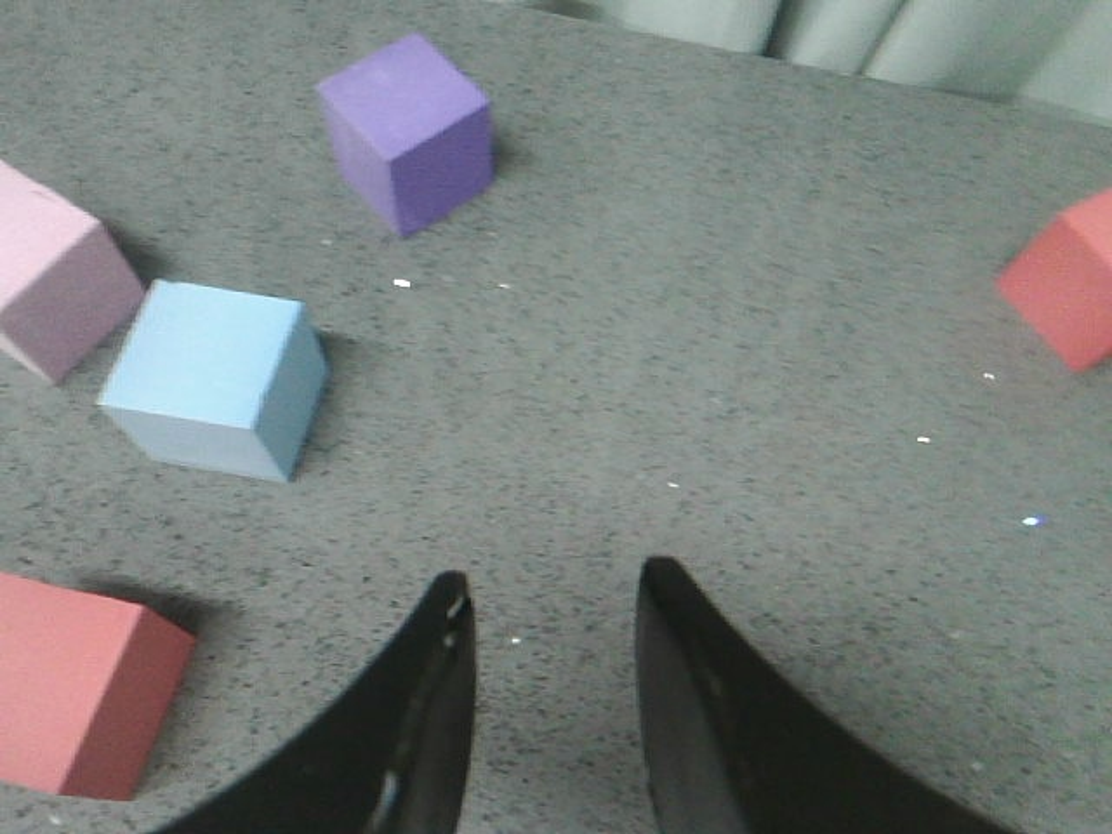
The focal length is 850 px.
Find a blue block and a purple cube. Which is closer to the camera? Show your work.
Blue block: at (214, 386), depth ≈ 33.4 cm
Purple cube: at (407, 117), depth ≈ 40.3 cm
Comparison: 33.4 < 40.3
Answer: blue block
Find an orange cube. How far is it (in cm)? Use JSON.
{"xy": [91, 664], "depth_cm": 28.6}
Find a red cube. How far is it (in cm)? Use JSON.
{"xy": [1060, 278], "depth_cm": 41.4}
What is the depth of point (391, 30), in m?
0.512
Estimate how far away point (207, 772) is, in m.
0.327
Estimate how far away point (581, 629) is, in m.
0.360
